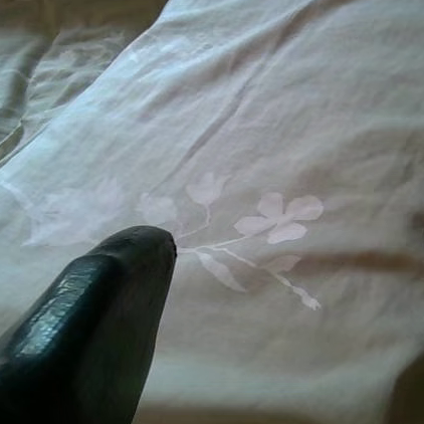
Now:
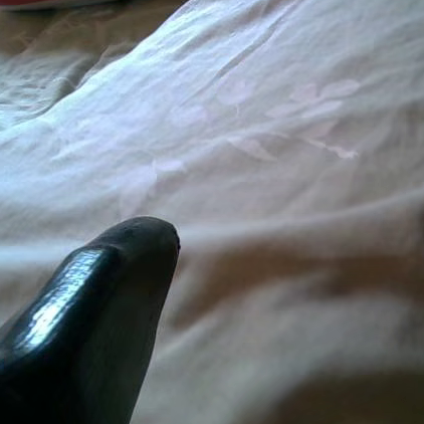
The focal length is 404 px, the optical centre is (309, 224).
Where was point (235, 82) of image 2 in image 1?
[204, 172]
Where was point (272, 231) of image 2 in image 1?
[243, 390]
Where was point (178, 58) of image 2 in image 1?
[144, 119]
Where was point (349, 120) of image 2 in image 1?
[311, 256]
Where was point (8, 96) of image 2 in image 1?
out of view
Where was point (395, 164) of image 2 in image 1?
[349, 322]
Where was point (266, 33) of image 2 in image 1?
[234, 102]
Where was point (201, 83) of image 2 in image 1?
[170, 164]
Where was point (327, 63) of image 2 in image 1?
[293, 168]
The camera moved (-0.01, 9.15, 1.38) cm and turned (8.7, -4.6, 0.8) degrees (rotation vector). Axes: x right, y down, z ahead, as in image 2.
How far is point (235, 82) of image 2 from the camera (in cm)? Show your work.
In image 1: (204, 172)
Lens distortion: small
Corrected for the turn = (204, 172) rotated by (-8.7, 4.6, -0.8) degrees = (238, 235)
Parallax in y = 235 − 82 = 153 px
Pixels from centre = 235 − 224 = 11 px
Depth = (focal length × move down − pixels from centre × move ahead) ÷ parallax = (404 × 9.15 − 11 × 1.38) ÷ 153 = (3696.6 − 15.18) ÷ 153 = 3681.42 ÷ 153 = 24.1 cm
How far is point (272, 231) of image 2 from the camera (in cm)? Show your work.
In image 1: (243, 390)
Lens distortion: small
Corrected for the turn = (243, 390) rotated by (-8.7, 4.6, -0.8) degrees = (275, 466)
Parallax in y = 466 − 231 = 235 px
Pixels from centre = 466 − 224 = 242 px
Depth = (focal length × move down − pixels from centre × move ahead) ÷ parallax = (404 × 9.15 − 242 × 1.38) ÷ 235 = (3696.6 − 333.96) ÷ 235 = 3362.64 ÷ 235 = 14.3 cm
